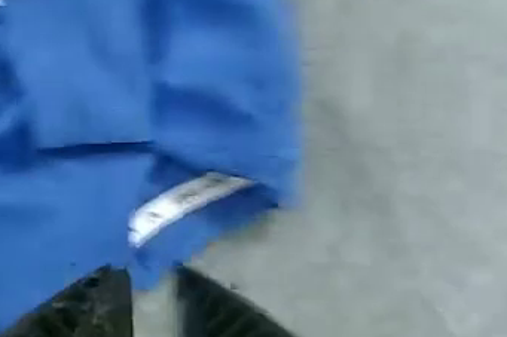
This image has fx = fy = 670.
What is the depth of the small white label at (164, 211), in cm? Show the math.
Actual size ≈ 4.9 cm
Edge pixels: (129, 231), (230, 176)
Apparent size = √((230 - 129)² + (231 - 176)²) = 115 px
Depth = focal length · actual size / apparent size = 670 · 4.9 / 115 = 28.5 cm
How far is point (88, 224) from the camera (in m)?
0.280
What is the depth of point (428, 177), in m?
0.303
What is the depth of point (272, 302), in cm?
29.5
